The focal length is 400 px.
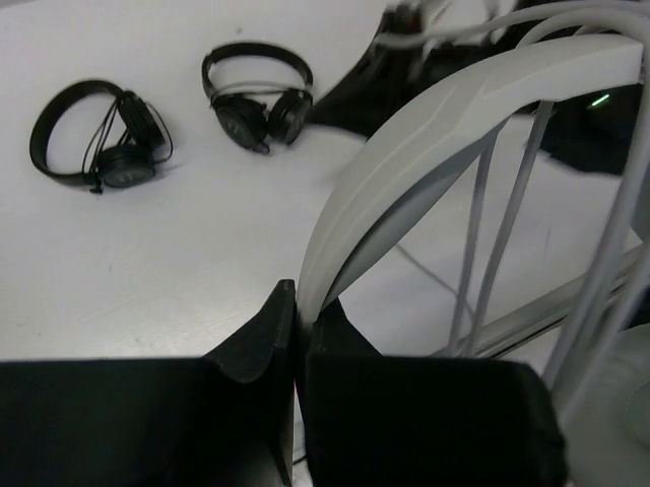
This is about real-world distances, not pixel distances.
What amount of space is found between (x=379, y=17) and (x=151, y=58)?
36.2 cm

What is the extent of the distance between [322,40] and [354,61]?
0.201 ft

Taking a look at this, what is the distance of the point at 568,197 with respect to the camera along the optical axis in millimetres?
613

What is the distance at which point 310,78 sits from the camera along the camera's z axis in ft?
1.866

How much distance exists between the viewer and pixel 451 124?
3.79 inches

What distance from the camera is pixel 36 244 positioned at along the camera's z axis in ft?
1.631

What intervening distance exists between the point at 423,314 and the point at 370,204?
467 millimetres

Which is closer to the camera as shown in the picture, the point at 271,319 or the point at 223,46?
the point at 271,319

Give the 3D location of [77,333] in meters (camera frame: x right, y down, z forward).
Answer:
(-0.300, 0.105, 0.479)

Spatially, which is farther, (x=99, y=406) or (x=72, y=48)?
(x=72, y=48)

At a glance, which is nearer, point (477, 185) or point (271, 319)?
point (271, 319)

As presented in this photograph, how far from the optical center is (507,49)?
297 millimetres

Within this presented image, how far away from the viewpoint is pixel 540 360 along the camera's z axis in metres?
0.538

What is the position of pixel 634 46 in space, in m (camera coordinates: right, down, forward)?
(0.071, -0.046, 0.091)

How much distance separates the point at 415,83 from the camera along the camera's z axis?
31.5cm

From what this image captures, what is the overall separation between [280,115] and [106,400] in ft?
1.703

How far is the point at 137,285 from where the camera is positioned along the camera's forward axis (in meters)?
0.502

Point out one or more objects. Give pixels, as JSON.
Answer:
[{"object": "wide band", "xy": [428, 131]}]
